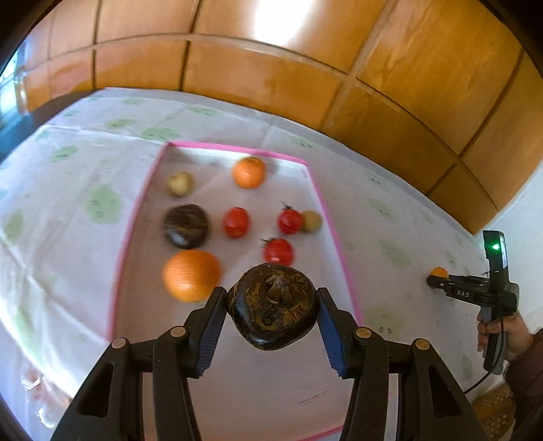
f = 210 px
<question>Guess how far the point at (156, 118) is from the lens. (in mm) No need to be exact.</question>
<answer>289 millimeters</answer>
<question>Give me the range from the camera to the point at (389, 163). (in mm) No need to be exact.</question>
<answer>465 millimeters</answer>
<question>From where this photo was taken, how far away is the point at (304, 72), in mm? No need to be exact.</question>
<answer>343 millimeters</answer>
<question>What's the camera depth reading for the point at (436, 276), in mm? No need to be exact.</question>
<answer>259 millimeters</answer>
<question>Does the camera see the point at (437, 286) at a greater distance than the point at (201, 237)? Reply YES or NO.</question>
<answer>YES</answer>
<question>From the viewpoint of this shot, is the point at (312, 161) under 610 millimeters away? Reply YES or NO.</question>
<answer>YES</answer>
